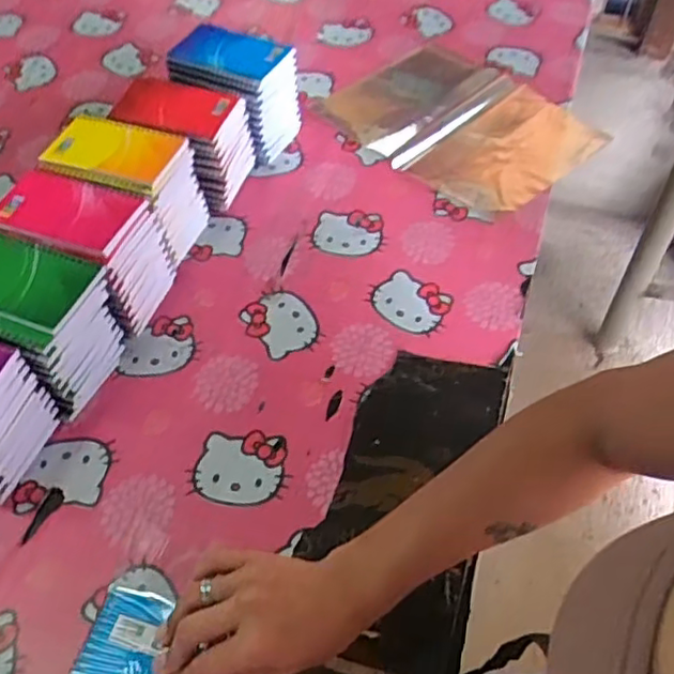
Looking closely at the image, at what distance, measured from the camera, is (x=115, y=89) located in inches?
39.38

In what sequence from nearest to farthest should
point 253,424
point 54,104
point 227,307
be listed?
point 253,424
point 227,307
point 54,104

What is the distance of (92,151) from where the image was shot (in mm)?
762

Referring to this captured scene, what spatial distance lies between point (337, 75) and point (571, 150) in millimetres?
371

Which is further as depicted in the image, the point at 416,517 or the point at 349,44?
the point at 349,44

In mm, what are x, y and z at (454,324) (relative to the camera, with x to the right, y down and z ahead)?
(125, -13, 765)

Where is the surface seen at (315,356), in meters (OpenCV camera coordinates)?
(-0.023, 0.020, 0.736)

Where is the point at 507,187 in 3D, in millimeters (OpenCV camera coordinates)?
(220, -192, 922)

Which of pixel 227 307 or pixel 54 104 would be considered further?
pixel 54 104

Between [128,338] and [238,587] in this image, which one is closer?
[238,587]

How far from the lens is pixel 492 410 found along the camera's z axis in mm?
703

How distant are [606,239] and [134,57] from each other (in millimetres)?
1731

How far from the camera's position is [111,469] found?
652mm

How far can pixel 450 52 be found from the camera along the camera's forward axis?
1165 mm

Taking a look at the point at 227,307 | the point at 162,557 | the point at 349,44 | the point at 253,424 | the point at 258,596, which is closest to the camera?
the point at 258,596

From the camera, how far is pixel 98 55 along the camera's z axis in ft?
3.61

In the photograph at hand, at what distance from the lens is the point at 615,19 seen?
2129 mm

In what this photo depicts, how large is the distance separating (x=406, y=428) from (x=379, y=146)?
1.489 feet

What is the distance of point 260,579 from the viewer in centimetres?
48.7

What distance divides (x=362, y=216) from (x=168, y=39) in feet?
1.92

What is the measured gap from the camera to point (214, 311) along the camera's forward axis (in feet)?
2.53

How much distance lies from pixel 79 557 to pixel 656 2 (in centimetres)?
219.3

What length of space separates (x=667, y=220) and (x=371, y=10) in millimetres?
914
